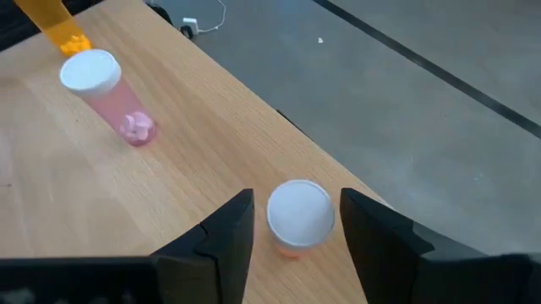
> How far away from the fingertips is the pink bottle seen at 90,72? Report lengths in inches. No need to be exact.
5 inches.
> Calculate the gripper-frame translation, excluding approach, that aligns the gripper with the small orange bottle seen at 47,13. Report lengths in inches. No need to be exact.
Move the gripper 6 inches left and 3 inches up.
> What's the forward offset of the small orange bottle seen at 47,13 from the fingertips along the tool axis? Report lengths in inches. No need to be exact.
About 4 inches along the axis.
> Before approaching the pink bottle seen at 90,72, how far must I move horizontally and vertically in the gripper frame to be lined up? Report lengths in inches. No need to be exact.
The alignment correction needed for the pink bottle seen at 90,72 in the gripper's own frame is 4 inches left and 2 inches up.
